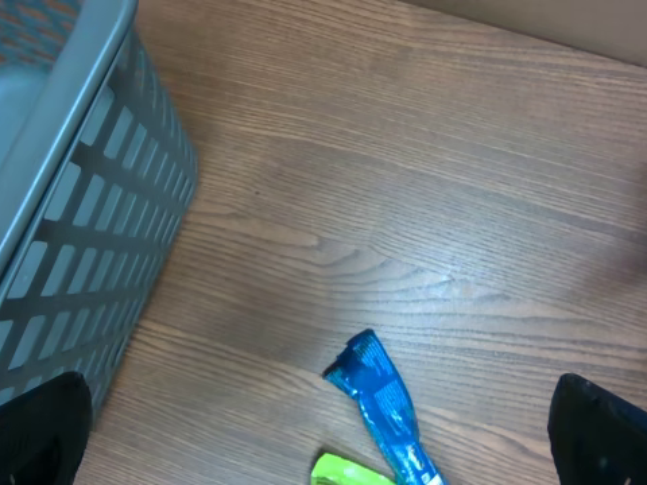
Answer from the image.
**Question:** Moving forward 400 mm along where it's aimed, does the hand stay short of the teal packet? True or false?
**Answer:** false

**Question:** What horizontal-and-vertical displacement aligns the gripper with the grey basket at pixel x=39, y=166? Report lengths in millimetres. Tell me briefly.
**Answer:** Shift 94 mm to the left and 30 mm up.

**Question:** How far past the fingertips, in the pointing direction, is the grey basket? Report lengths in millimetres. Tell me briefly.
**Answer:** 75 mm forward.

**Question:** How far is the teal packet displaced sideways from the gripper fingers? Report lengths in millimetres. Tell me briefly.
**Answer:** My estimate is 41 mm to the right.

